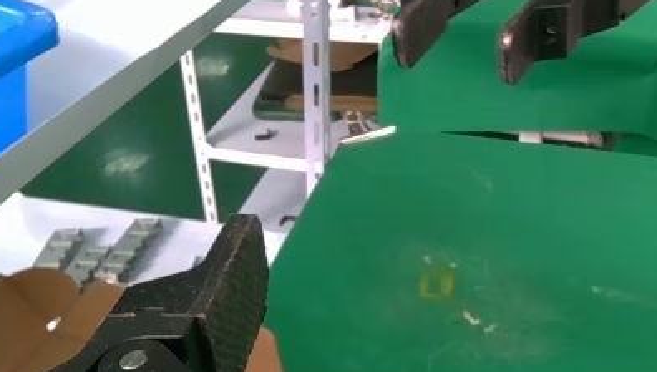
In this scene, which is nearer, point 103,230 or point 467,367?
point 467,367

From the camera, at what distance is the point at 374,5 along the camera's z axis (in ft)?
5.01

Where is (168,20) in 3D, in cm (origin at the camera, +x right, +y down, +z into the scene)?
(-10.4, -11.0, 50.3)

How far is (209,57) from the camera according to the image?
2.83m

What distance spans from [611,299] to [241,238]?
0.59m

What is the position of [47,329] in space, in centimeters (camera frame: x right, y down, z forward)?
(-19.2, 10.0, 53.7)

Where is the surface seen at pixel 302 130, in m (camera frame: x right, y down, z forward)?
(-0.055, -0.135, 1.776)

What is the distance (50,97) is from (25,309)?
18.5 cm

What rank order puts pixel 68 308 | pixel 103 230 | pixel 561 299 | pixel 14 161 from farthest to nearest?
pixel 103 230 → pixel 561 299 → pixel 68 308 → pixel 14 161

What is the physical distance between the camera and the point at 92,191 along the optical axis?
210.4 cm

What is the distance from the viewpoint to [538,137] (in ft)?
4.53

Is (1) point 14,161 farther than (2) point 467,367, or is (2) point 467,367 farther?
(2) point 467,367

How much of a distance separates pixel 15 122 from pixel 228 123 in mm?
1457

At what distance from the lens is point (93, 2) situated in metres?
0.52

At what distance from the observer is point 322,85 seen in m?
0.84

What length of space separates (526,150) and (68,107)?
0.61m

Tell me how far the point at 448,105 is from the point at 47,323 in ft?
3.21

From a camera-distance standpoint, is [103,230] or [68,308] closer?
[68,308]

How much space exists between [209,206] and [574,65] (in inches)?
37.33

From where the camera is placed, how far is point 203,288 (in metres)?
0.13

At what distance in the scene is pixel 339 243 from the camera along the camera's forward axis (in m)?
0.74

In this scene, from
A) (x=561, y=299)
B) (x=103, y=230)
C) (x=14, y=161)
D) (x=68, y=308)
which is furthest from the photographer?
(x=103, y=230)

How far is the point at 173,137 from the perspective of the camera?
7.695 ft
